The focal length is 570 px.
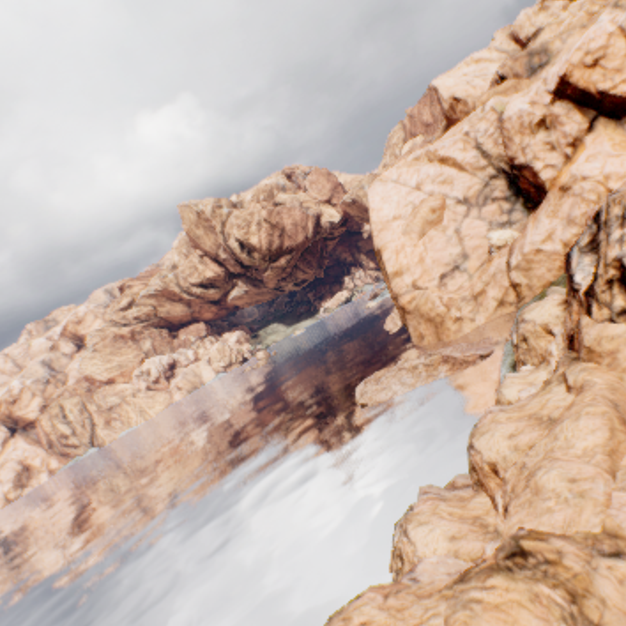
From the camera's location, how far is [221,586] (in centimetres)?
3269

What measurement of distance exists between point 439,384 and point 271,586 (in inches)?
886

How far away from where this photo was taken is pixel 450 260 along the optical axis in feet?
216

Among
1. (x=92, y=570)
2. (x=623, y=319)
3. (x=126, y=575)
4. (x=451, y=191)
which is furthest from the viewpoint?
(x=451, y=191)

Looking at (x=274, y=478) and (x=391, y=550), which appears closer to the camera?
(x=391, y=550)

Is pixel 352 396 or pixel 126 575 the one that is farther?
pixel 352 396

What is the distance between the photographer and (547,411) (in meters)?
24.0

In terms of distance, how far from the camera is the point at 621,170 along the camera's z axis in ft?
165

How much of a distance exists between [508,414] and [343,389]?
37.8m

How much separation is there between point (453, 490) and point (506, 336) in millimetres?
23919

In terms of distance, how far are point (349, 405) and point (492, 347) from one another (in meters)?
15.2

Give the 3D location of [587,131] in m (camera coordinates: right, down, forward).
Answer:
(27.29, -17.83, 55.02)

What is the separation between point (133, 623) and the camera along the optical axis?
34461 millimetres

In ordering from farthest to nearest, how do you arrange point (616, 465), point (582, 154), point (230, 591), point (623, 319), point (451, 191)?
1. point (451, 191)
2. point (582, 154)
3. point (230, 591)
4. point (623, 319)
5. point (616, 465)

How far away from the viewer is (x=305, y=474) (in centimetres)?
4311

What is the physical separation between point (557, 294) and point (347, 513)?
2006 centimetres

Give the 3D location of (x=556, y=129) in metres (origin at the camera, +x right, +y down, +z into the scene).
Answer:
(24.80, -18.48, 56.66)

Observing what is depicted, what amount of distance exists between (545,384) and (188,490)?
41.9 m

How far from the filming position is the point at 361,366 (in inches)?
2722

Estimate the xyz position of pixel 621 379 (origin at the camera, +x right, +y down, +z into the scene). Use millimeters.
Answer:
(13517, 2921, 23983)

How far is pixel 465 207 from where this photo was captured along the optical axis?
66.7 metres

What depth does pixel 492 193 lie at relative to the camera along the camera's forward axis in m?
65.6

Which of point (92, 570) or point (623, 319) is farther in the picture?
point (92, 570)
